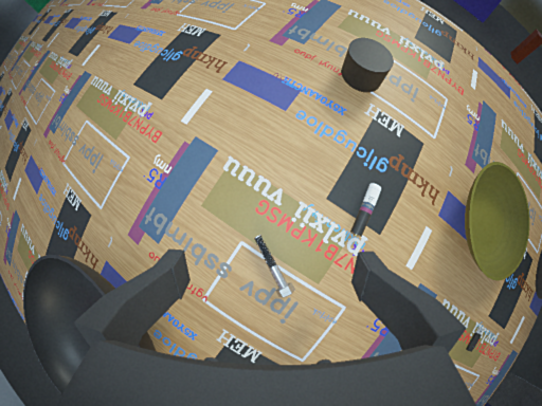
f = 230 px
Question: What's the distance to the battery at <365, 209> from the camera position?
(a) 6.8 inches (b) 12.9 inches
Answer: a

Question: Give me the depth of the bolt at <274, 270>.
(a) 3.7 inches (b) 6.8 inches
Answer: b

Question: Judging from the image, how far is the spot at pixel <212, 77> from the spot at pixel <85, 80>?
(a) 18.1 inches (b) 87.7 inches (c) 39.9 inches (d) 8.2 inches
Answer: d

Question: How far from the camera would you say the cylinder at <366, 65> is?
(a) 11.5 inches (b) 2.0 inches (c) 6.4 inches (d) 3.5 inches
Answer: c

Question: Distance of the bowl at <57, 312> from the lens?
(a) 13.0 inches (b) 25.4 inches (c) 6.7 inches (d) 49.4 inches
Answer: c

